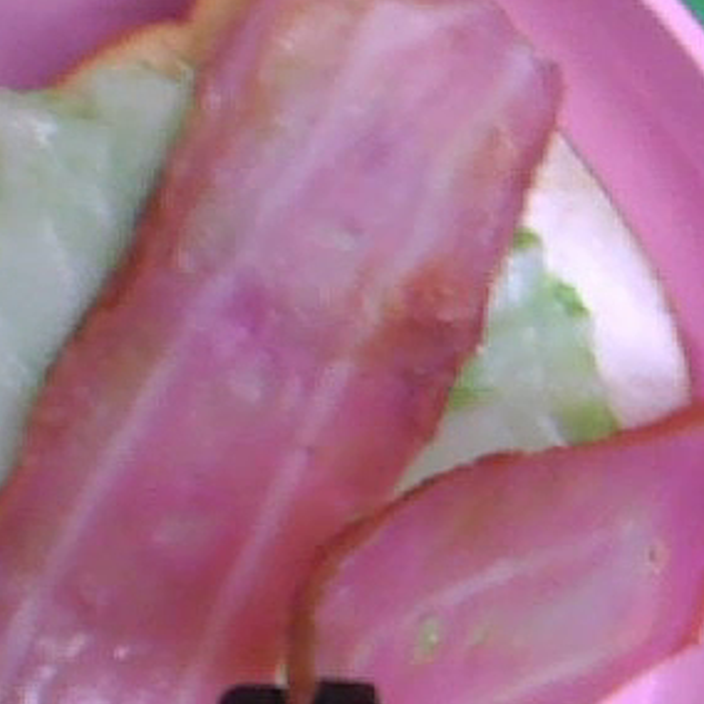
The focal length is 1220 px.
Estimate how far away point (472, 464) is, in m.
0.155
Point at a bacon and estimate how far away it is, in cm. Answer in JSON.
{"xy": [249, 392], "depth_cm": 14.7}
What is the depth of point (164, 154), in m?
0.147
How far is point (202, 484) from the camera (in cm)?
14.6
